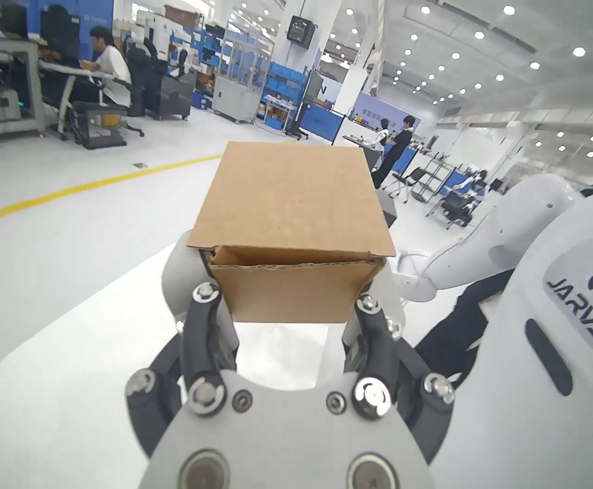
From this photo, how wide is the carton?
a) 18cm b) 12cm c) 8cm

c) 8cm

